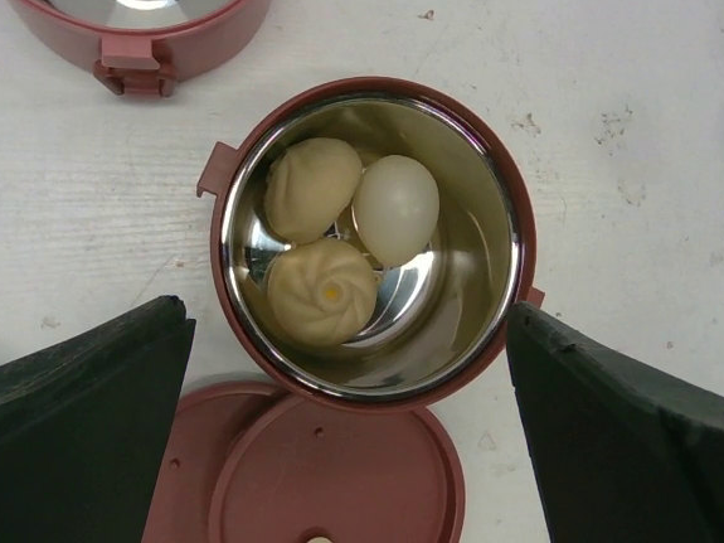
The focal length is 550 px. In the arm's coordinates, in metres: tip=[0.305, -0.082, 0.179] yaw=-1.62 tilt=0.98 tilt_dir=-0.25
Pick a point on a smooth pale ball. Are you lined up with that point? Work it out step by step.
Smooth pale ball: at (398, 197)
Spot straight below the gripper: (281, 296)
Error right in the image: about 0.059 m
Error up in the image: about 0.051 m
Image right, in the arm's axes = (cos(yaw), sin(yaw)) = (cos(-1.62), sin(-1.62)) = (-0.049, -0.999)
Image up, in the arm's axes = (-sin(yaw), cos(yaw)) = (0.999, -0.049)
Move = error right * image right + error up * image up = 0.059 * (-0.049, -0.999) + 0.051 * (0.999, -0.049) = (0.048, -0.061) m
Target = tip + move = (0.305, -0.082) + (0.048, -0.061) = (0.353, -0.143) m
Length of the move = sqrt(0.048^2 + (-0.061)^2) = 0.078 m
Lined up (within 0.02 m)? 0.078 >= 0.02, so no
